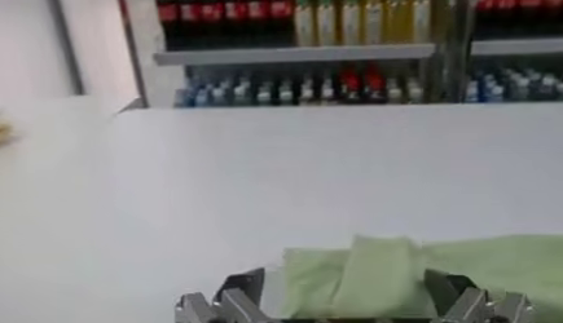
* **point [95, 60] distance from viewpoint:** 2209 mm
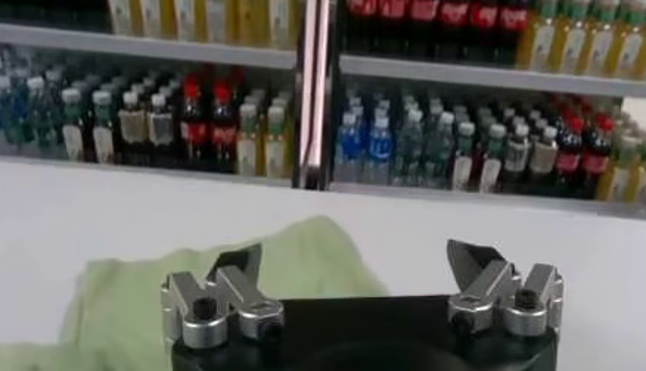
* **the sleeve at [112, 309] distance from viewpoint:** 271 mm
